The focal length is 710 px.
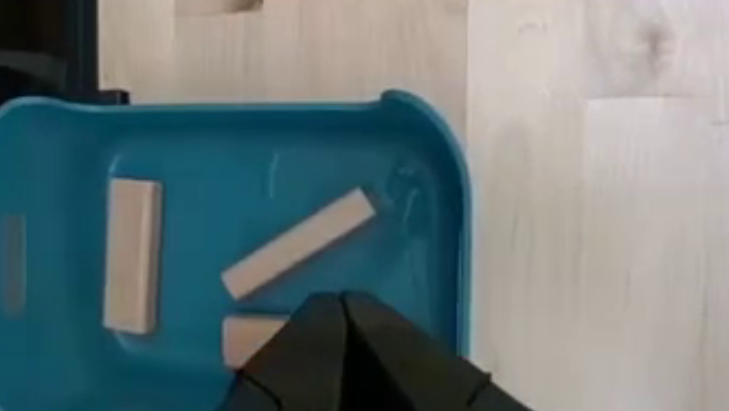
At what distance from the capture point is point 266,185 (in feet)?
1.089

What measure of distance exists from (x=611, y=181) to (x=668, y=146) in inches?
0.98

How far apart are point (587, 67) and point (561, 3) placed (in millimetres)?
28

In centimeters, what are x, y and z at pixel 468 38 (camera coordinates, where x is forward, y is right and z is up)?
(31.2, 4.4, 7.2)

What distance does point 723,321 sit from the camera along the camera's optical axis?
297 millimetres

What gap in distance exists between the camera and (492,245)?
315mm

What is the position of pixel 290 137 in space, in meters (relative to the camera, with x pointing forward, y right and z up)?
(0.324, -0.034, 0.031)

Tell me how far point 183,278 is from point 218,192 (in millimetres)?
47

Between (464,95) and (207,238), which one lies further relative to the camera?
(207,238)

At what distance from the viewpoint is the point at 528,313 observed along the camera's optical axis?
1.029 feet

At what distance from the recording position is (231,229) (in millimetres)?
338

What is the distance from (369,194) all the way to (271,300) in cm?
6.9

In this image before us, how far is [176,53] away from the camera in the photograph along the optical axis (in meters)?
0.343

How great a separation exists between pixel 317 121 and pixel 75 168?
12.1 cm

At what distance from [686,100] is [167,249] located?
0.237m

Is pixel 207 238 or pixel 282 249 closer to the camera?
pixel 282 249

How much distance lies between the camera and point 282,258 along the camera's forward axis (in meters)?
0.315

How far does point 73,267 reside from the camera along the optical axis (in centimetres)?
33.1

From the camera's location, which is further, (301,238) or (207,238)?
(207,238)

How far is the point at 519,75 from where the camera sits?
1.010ft

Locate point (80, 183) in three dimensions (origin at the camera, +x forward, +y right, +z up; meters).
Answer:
(0.330, -0.138, 0.011)
